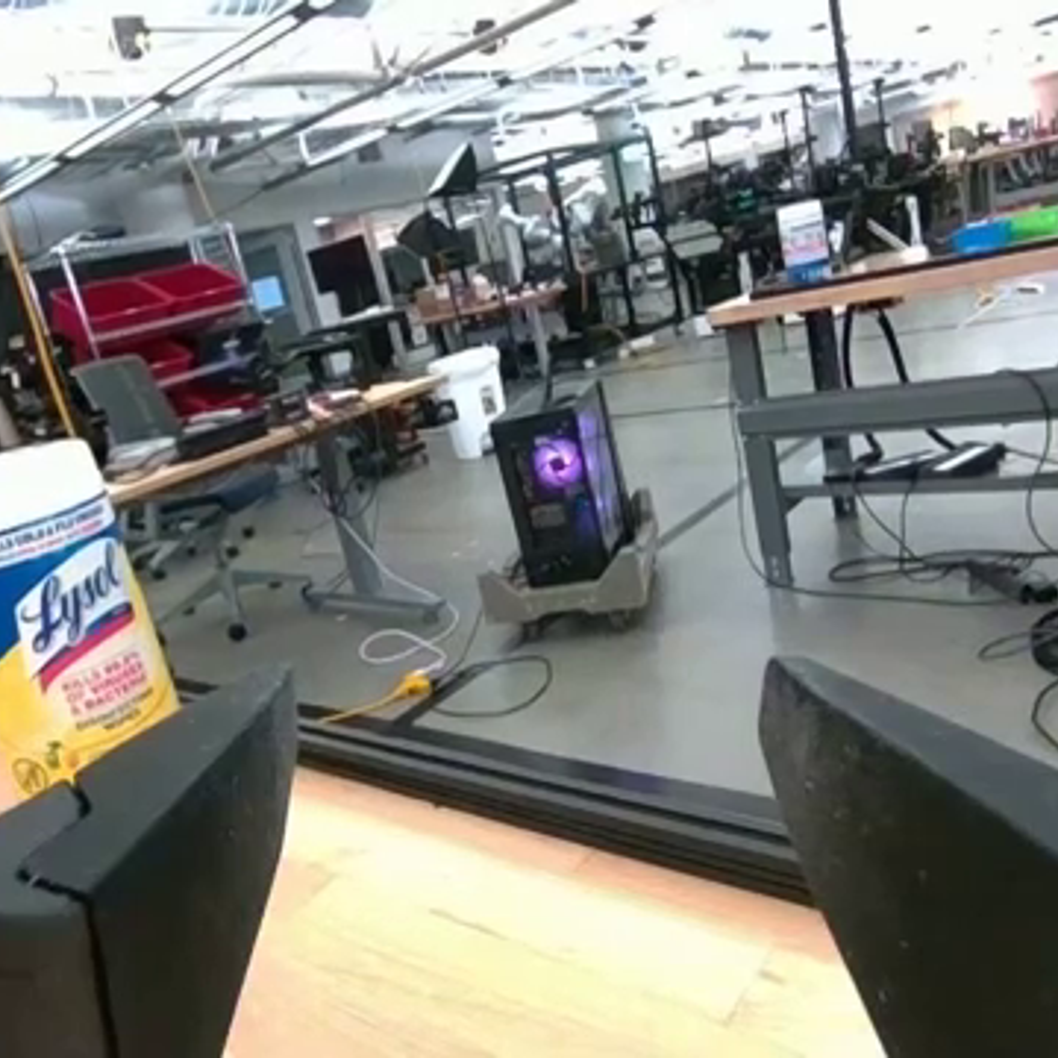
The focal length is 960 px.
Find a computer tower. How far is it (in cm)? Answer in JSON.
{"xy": [556, 451], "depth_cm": 250.7}
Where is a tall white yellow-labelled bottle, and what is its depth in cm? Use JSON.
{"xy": [7, 512], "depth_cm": 50.5}
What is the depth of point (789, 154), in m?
4.528
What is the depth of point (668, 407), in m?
4.948
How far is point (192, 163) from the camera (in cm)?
468.1
